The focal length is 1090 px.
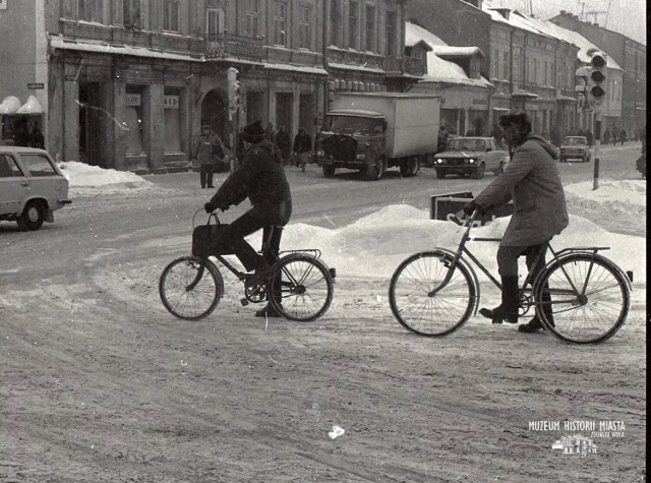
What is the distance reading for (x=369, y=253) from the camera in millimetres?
12945

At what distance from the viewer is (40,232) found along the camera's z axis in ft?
55.1

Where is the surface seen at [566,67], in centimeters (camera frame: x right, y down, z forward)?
(1675, -1211, 7556)

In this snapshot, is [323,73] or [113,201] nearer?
[113,201]

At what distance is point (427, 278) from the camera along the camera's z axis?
332 inches

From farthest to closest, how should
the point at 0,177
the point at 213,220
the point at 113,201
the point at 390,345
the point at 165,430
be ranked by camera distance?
1. the point at 113,201
2. the point at 213,220
3. the point at 0,177
4. the point at 390,345
5. the point at 165,430

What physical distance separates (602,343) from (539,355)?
2.36ft

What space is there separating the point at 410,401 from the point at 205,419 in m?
1.25

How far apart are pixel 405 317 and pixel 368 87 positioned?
4113cm

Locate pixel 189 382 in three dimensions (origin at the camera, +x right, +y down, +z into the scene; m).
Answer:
(-0.86, 0.90, 6.89)

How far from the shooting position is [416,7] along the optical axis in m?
65.3

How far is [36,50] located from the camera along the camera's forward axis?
29641 millimetres

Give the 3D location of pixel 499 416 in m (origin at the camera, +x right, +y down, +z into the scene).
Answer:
(0.97, 0.98, 6.07)

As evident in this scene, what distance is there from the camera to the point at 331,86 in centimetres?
4569

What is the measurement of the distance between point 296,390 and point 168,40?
29467mm

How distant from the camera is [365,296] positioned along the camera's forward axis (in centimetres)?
1060

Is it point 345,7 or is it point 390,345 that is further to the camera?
point 345,7

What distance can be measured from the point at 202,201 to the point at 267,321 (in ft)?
49.7

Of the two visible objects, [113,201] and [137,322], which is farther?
[113,201]

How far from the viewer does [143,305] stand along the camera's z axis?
1007 cm

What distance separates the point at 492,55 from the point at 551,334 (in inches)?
2270

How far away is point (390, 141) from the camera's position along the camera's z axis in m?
34.5

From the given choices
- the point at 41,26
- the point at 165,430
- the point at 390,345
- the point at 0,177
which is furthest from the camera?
the point at 41,26
